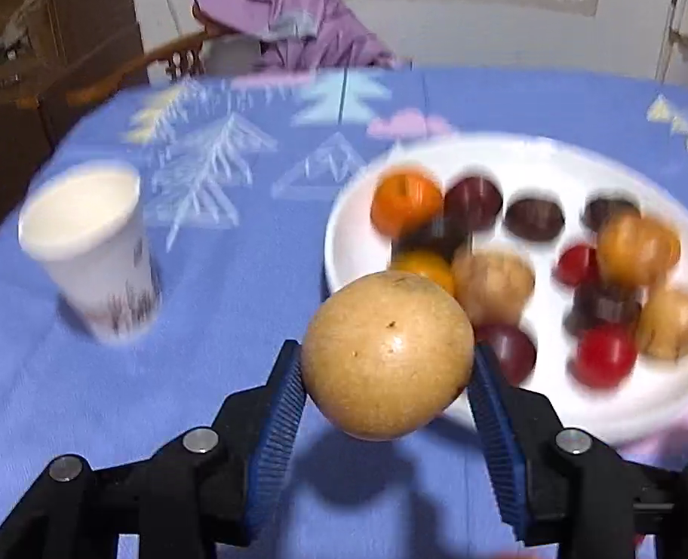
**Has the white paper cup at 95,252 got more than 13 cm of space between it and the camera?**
yes

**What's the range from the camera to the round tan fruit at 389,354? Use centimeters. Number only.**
10.3

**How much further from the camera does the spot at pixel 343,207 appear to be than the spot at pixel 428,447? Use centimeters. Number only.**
7.2

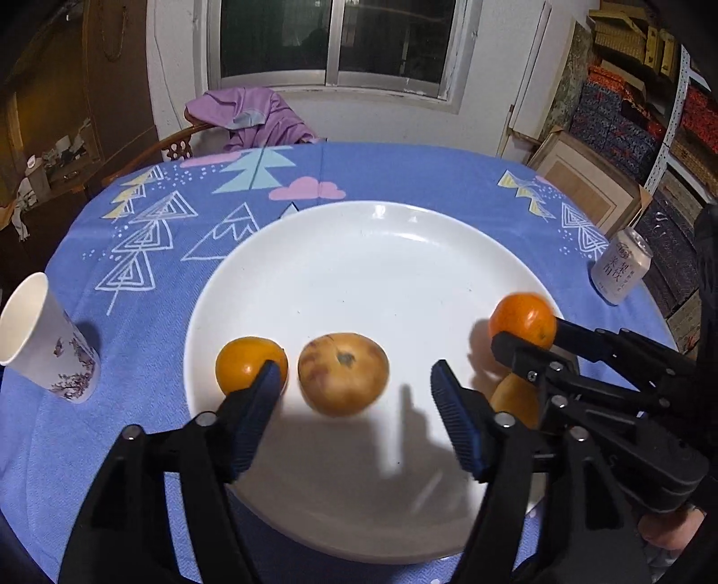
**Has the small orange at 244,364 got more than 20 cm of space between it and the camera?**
no

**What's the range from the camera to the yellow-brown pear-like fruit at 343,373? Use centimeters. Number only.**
12.6

